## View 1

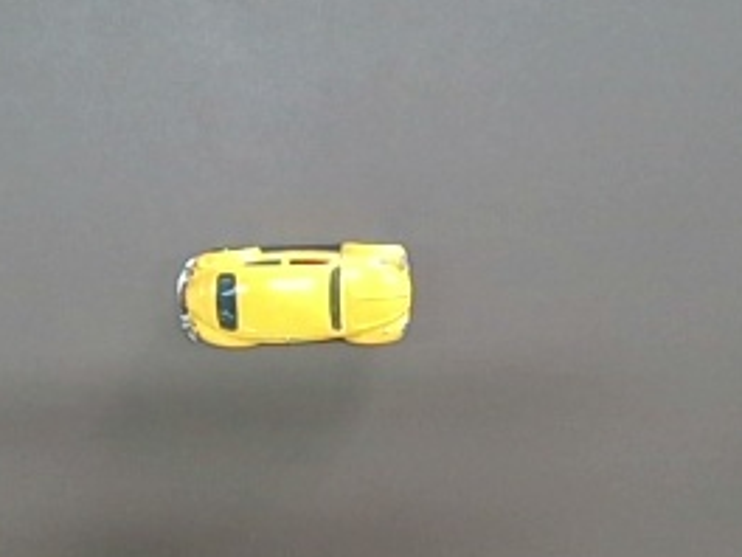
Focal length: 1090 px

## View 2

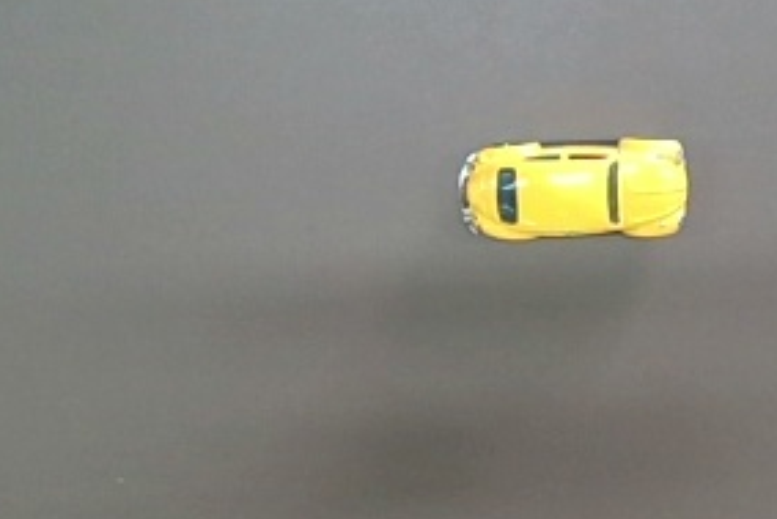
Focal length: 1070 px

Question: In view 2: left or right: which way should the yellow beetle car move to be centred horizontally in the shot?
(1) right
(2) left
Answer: 2

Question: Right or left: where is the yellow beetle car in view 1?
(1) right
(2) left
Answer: 2

